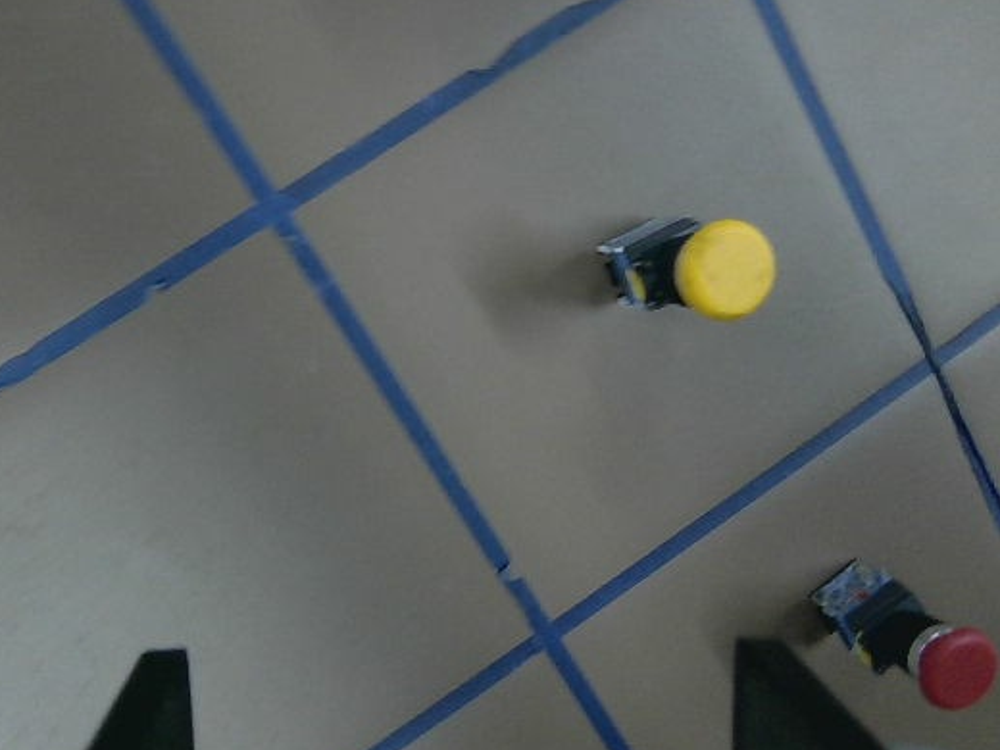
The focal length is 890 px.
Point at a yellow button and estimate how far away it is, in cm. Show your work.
Pixel: (725, 264)
Edge pixels: (689, 307), (763, 233)
Apparent span = sqrt((763 - 689)**2 + (307 - 233)**2) = 105 px
Physical span ~ 3.9 cm
Distance from the camera = focal length * physical span / apparent span = 890 * 3.9 / 105 = 33.1 cm
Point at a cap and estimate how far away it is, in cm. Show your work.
Pixel: (956, 664)
Edge pixels: (957, 629), (957, 708)
Apparent span = 708 - 629 = 79 px
Physical span ~ 3.5 cm
Distance from the camera = focal length * physical span / apparent span = 890 * 3.5 / 79 = 39.4 cm
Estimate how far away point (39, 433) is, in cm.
36.8
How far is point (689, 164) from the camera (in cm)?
40.7
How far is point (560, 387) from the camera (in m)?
0.412
